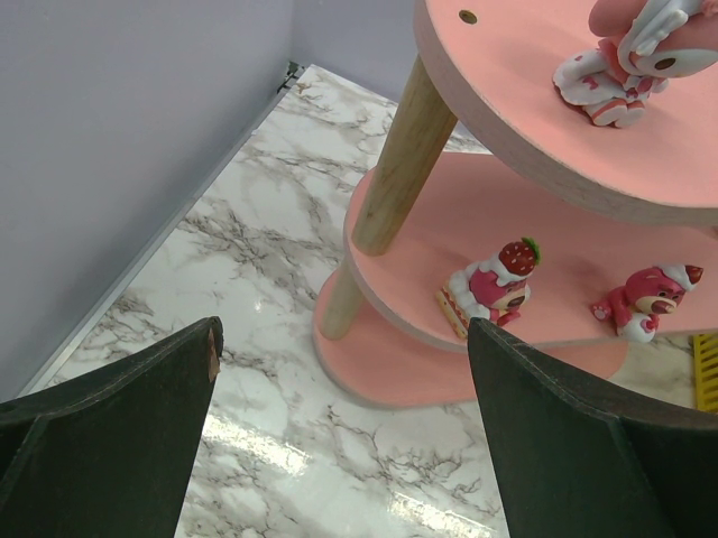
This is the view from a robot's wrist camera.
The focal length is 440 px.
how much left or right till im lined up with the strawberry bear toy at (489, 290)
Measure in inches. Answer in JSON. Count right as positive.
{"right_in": 3.3}
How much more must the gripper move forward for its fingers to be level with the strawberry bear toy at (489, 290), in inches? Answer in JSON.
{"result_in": 3.2}
